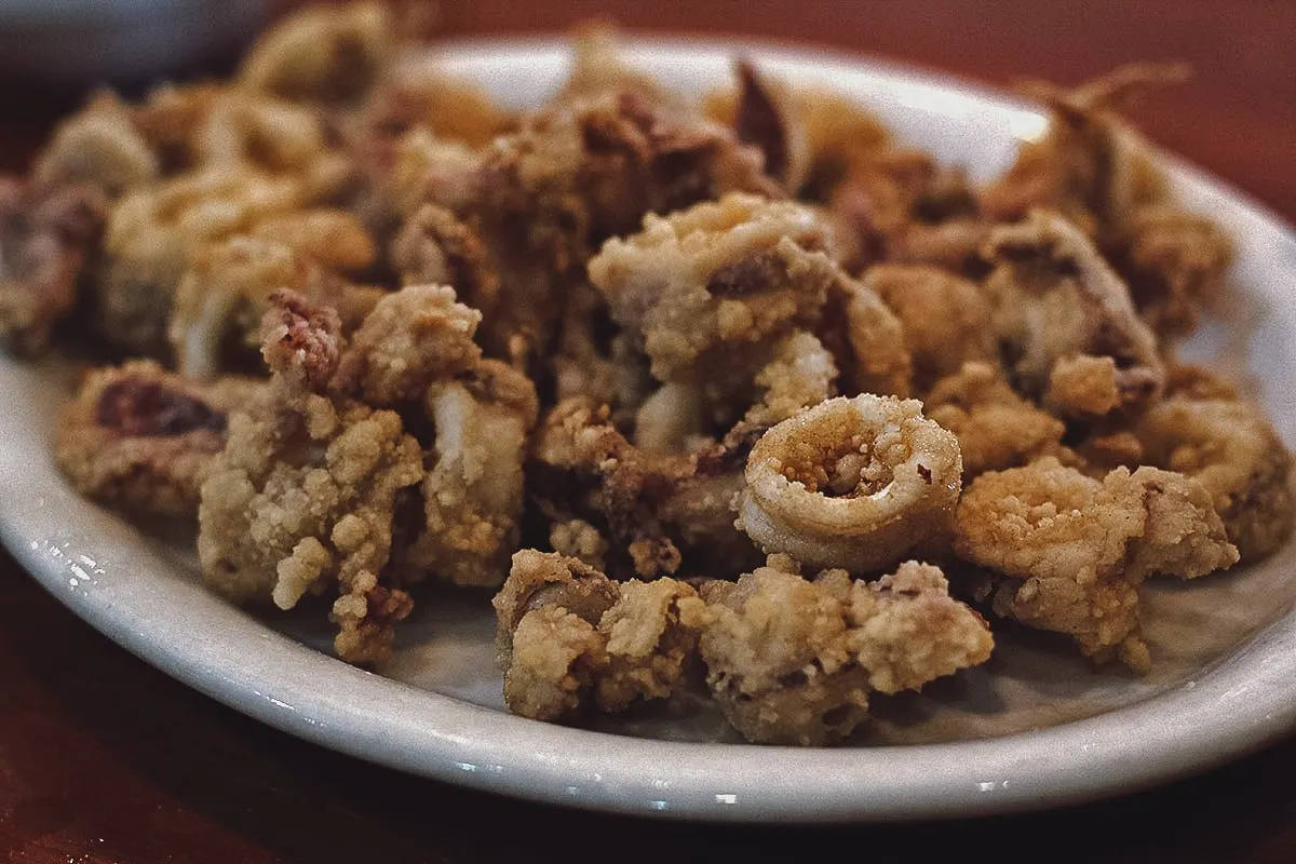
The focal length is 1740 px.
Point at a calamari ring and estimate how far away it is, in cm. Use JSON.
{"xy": [850, 482], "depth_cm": 29.4}
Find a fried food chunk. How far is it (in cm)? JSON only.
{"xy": [310, 488], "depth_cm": 31.2}
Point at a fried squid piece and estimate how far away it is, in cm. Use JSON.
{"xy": [569, 193], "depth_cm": 35.4}
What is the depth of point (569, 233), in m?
0.357
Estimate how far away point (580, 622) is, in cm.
29.4
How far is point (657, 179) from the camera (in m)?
0.360
